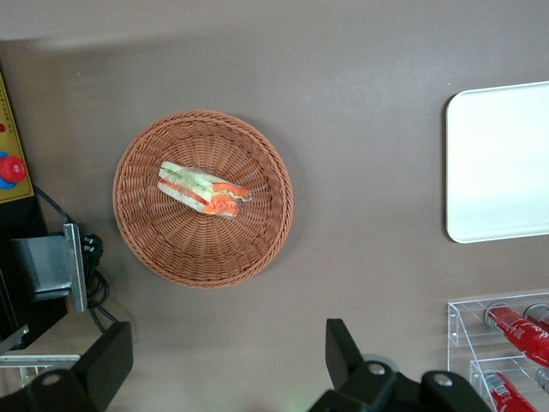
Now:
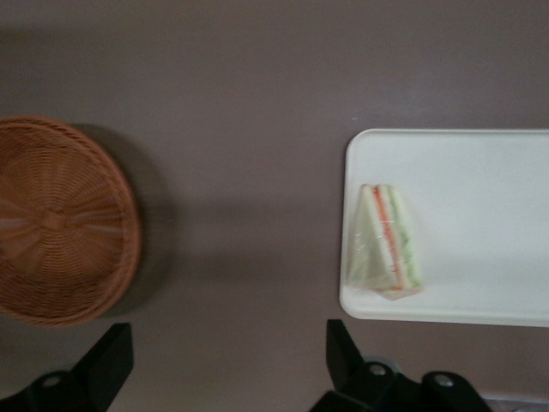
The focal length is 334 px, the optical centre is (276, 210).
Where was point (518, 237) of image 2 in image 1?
out of view
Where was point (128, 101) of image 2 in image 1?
[262, 90]
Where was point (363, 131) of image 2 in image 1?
[459, 94]
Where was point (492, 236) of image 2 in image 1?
out of view
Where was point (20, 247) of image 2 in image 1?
[175, 227]
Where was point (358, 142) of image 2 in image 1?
[454, 103]
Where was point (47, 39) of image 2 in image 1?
[188, 44]
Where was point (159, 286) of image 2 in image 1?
[296, 243]
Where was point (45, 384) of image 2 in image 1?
on the gripper
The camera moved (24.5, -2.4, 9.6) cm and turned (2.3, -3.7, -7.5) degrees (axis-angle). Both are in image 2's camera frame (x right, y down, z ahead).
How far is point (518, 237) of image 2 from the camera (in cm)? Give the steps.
In image 1: out of view, so can't triangulate
Depth ≈ 44.9 cm
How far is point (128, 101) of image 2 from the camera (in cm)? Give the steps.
In image 1: (262, 90)
Lens distortion: small
Corrected for the turn = (262, 90) rotated by (-2.3, 3.7, 7.5) degrees = (298, 105)
Disparity in x = 298 - 128 = 170 px
Pixels from centre = 298 - 276 = 22 px
Depth = (focal length · move right - pixels from centre · move ahead) / disparity = (334 · 24.5 - 22 · 9.6) / 170 = (8183 - 211.2) / 170 = 7971.8 / 170 = 46.9 cm
